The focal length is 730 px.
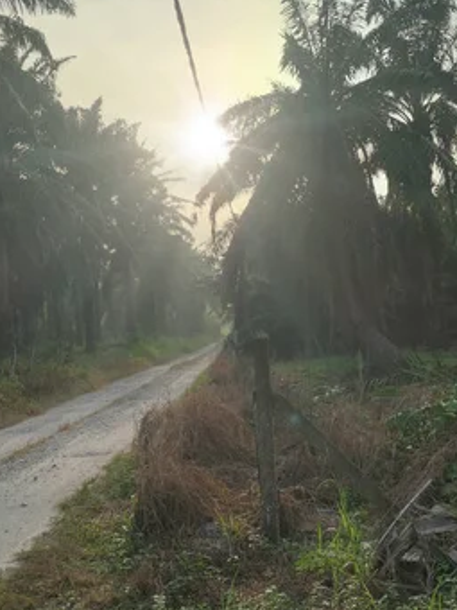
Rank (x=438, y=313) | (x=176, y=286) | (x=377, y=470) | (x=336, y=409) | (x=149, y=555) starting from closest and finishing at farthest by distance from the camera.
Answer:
(x=149, y=555), (x=377, y=470), (x=336, y=409), (x=438, y=313), (x=176, y=286)

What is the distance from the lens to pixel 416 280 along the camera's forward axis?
23.5 m

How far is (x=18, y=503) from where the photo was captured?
28.8 ft

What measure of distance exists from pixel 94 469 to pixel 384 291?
12.9 metres

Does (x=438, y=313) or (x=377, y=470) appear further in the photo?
(x=438, y=313)

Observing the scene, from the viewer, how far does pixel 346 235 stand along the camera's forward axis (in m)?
19.4

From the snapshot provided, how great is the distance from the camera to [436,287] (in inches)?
1048

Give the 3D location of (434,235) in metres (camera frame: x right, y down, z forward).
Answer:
(6.15, -2.06, 21.69)

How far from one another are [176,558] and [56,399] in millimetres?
14669

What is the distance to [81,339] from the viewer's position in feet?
153

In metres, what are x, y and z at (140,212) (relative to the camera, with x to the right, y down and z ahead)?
(-4.81, -5.08, 40.24)

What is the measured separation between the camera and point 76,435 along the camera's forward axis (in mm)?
13860

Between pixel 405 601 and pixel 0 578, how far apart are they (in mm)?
3240

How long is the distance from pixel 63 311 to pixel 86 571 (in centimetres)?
3747

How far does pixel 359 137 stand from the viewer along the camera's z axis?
19.7 metres

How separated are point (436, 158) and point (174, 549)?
14740 mm

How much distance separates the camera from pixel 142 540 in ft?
22.4

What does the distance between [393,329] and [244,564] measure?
75.5 feet

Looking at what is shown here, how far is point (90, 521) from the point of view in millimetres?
7788

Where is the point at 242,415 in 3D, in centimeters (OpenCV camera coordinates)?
(21, 159, 1063)

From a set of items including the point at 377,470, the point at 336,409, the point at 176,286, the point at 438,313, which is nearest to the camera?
the point at 377,470

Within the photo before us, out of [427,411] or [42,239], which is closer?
[427,411]
